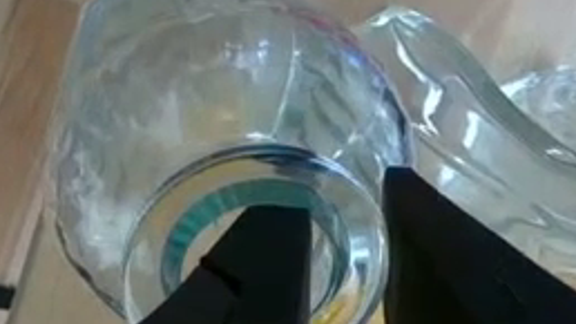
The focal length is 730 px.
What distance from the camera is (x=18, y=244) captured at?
340mm

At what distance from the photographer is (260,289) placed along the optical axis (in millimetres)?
70

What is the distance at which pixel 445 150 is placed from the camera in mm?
192

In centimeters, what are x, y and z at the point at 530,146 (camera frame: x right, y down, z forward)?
(6.3, -0.4, 19.0)

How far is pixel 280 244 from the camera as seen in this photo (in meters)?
0.080

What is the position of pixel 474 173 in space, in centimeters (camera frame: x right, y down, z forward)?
(4.9, 0.3, 19.3)

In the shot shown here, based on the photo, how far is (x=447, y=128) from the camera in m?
0.190

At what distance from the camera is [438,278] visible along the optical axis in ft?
0.247

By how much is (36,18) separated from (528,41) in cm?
20.5

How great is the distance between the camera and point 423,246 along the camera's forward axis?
81mm

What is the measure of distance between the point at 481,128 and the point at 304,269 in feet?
0.406

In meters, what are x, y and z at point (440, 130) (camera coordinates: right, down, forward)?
(0.040, -0.008, 0.191)

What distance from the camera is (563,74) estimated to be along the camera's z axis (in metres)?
0.231

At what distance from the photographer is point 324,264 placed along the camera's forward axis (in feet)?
0.329

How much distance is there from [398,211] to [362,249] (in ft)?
0.040
